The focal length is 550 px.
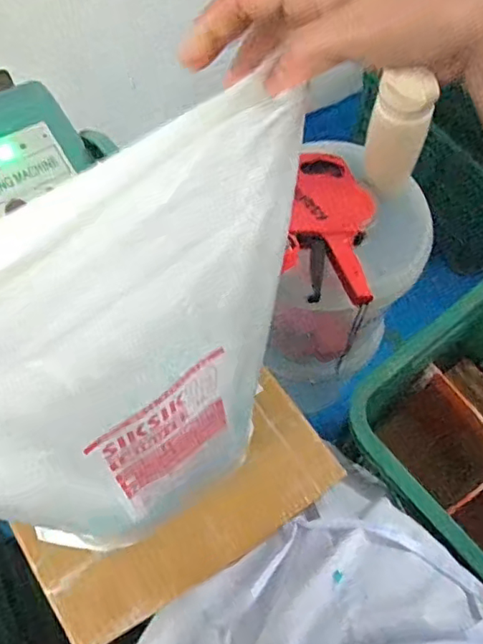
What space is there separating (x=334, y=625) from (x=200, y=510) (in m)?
0.154

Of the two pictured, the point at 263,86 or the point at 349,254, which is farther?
the point at 349,254

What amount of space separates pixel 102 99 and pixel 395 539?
90.4cm

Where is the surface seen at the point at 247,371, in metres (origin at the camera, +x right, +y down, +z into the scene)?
(0.004, 0.034, 0.381)

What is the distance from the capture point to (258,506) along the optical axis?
0.543 m

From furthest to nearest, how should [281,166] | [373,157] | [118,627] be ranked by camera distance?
[373,157]
[118,627]
[281,166]

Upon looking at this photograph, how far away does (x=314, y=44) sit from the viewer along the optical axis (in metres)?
0.225

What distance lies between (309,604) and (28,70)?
36.83 inches

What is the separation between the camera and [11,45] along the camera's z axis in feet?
3.077

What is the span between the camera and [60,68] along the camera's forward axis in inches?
38.87

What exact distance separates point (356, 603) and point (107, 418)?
307 mm

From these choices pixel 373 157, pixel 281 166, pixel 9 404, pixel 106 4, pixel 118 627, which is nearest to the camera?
pixel 9 404

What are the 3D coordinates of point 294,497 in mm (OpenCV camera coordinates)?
(52, 170, 543)

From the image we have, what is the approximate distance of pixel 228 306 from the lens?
0.312 metres

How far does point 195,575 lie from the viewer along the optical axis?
52.1 cm

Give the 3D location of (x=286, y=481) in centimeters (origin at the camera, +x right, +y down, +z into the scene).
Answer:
(4.4, 15.6, 54.8)

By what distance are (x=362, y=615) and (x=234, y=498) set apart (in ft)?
0.496

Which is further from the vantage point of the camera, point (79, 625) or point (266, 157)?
point (79, 625)

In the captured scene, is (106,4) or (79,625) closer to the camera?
(79,625)

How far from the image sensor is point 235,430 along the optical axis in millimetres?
415

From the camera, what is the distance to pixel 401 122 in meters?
0.608

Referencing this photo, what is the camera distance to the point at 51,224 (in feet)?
0.648

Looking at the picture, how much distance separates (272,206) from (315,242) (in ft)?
1.371
